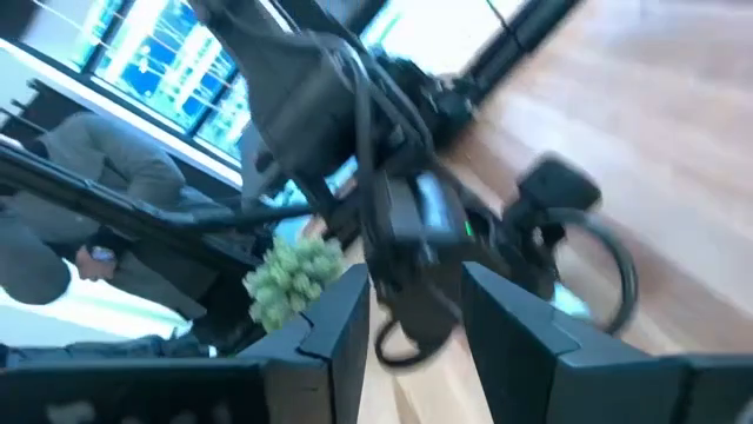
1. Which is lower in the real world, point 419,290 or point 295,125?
point 419,290
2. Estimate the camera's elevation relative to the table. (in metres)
0.33 meters
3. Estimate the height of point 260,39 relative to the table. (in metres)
0.30 meters
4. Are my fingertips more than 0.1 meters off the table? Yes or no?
yes
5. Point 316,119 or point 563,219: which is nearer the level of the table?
point 563,219
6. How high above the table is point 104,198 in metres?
0.31 meters
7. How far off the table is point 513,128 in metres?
0.00 meters
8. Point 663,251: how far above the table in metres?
0.00 meters
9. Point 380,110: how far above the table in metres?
0.24 meters
